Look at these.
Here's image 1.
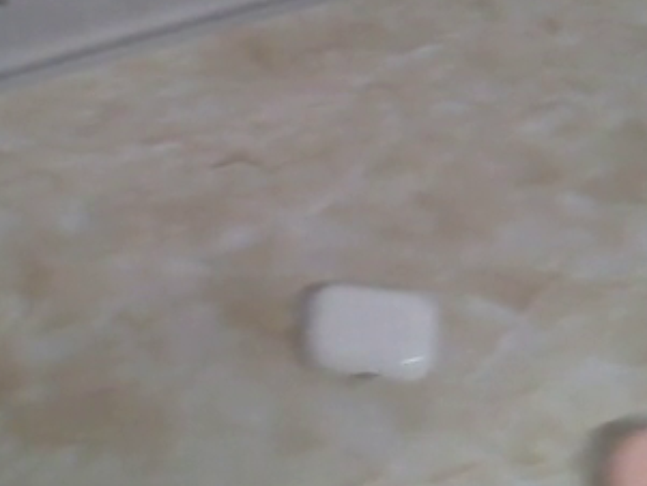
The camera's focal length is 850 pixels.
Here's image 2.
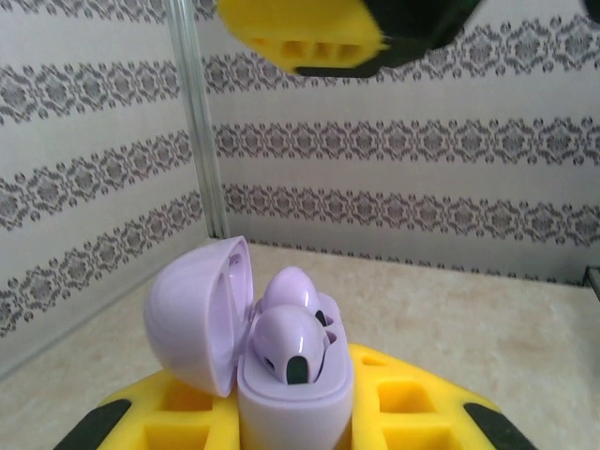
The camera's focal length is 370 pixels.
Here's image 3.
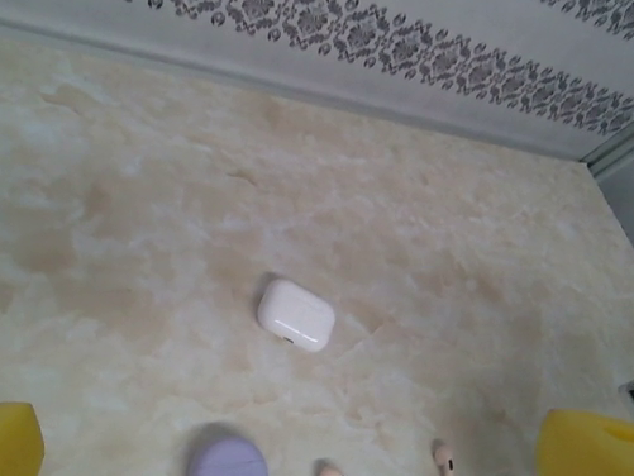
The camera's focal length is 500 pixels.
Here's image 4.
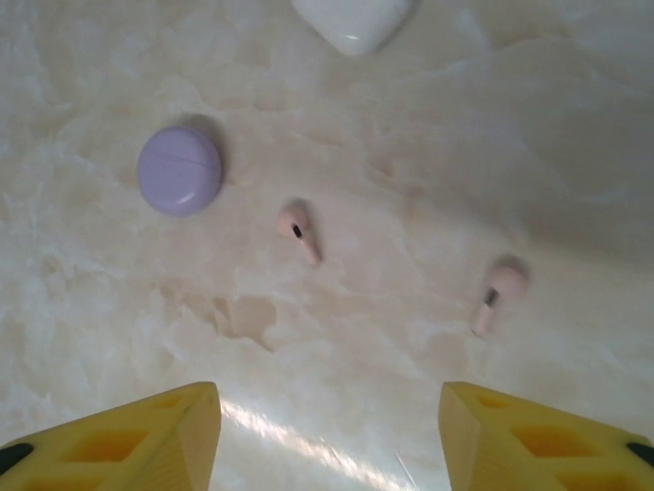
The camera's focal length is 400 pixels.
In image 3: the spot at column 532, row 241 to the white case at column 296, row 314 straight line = 36.9 centimeters
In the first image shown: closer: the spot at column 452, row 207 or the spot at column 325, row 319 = The spot at column 325, row 319
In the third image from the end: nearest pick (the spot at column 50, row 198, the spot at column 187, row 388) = The spot at column 187, row 388
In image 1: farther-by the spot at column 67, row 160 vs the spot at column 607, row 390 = 8.6 centimeters
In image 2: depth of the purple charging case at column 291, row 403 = 5.6 centimeters
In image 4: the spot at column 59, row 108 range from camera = 26.7 centimeters
